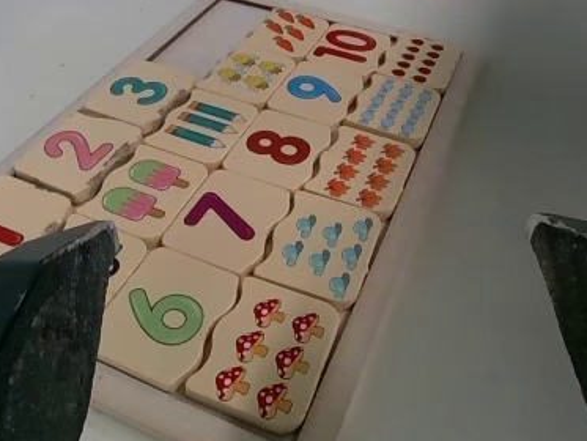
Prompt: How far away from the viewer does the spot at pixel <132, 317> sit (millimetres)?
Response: ~154 millimetres

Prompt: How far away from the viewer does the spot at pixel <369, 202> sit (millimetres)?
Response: ~190 millimetres

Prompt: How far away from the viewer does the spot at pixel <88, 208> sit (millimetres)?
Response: ~180 millimetres

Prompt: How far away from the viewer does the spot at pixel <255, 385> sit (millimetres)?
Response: ~146 millimetres

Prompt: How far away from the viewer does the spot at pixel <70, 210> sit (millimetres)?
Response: ~179 millimetres

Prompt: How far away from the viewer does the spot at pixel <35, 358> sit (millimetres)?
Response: ~69 millimetres

